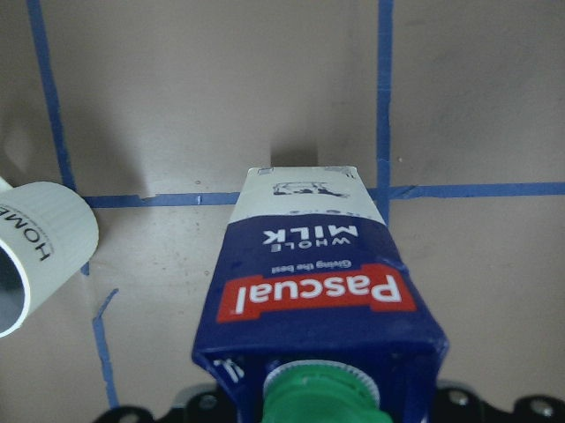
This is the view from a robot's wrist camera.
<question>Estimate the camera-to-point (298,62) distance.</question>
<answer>29 centimetres</answer>
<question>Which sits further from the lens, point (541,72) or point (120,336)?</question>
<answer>point (120,336)</answer>
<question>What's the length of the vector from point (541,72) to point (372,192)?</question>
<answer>14 centimetres</answer>
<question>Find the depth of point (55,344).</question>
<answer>37 centimetres</answer>
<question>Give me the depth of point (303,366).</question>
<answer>11 centimetres</answer>
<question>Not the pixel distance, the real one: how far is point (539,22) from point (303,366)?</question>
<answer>28 centimetres</answer>
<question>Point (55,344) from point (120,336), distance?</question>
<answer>6 centimetres</answer>
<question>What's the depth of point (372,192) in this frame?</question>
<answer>31 centimetres</answer>
